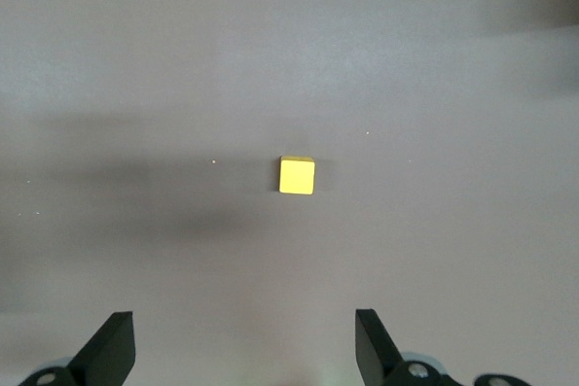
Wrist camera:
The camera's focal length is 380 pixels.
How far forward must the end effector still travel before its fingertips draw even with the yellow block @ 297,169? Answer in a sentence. To be level with the yellow block @ 297,169, the gripper must still advance 399 millimeters.
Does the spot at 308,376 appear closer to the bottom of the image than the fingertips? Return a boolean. True.
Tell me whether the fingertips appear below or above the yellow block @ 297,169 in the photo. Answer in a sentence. The fingertips appear below the yellow block @ 297,169 in the photo.
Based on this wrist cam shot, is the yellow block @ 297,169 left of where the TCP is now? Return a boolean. false
